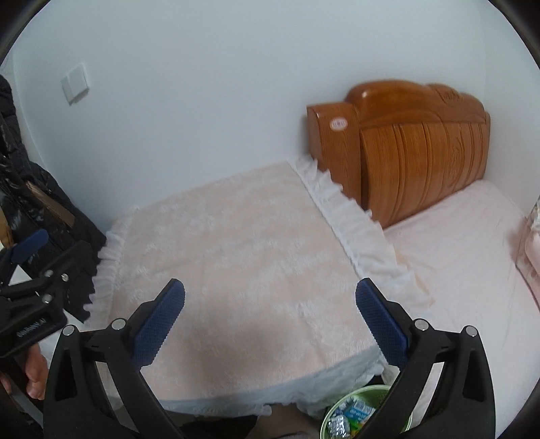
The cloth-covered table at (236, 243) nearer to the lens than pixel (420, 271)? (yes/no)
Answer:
yes
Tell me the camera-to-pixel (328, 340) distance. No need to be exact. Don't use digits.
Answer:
twenty-seven centimetres
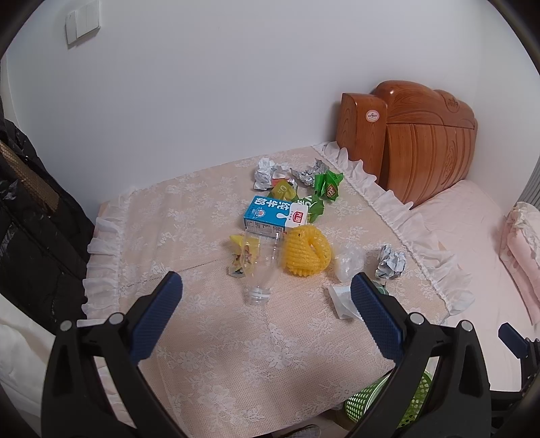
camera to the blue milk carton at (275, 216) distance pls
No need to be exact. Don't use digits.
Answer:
thirty-six centimetres
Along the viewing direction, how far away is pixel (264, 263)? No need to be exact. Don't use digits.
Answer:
thirty-five centimetres
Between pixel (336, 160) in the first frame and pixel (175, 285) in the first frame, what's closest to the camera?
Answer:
pixel (175, 285) in the first frame
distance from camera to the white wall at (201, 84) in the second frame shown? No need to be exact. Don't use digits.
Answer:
thirty-nine centimetres
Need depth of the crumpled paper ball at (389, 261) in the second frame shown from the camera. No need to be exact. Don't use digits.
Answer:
twenty-seven centimetres
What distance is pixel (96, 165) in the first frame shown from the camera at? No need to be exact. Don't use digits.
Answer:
forty-eight centimetres
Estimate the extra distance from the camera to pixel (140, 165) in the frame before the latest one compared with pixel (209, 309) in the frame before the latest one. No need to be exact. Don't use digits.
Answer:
nineteen centimetres
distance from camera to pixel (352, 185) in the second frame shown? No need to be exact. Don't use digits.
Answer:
forty-eight centimetres
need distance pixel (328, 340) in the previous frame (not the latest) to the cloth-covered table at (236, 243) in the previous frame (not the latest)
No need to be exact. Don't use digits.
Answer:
twenty-eight centimetres
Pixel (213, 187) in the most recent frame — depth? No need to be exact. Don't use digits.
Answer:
forty-eight centimetres
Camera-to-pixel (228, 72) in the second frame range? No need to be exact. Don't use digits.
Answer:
thirty-nine centimetres
